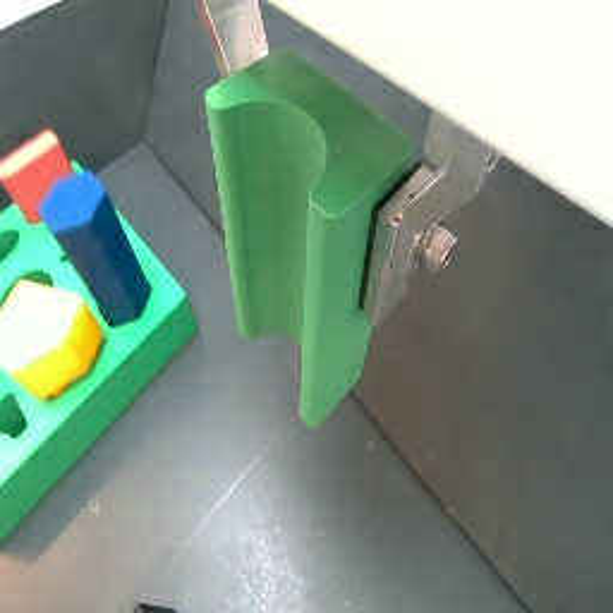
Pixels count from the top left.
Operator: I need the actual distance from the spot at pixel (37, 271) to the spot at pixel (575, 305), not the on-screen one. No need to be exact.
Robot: About 49 centimeters
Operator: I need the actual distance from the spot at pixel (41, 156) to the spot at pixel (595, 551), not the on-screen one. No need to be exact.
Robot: About 55 centimeters
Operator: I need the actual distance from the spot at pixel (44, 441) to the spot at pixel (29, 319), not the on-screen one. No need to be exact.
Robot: About 8 centimeters
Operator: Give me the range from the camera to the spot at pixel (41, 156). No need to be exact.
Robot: About 39 centimeters
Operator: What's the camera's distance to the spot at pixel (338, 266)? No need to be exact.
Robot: About 11 centimeters
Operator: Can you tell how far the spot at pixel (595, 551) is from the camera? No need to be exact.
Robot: About 26 centimeters
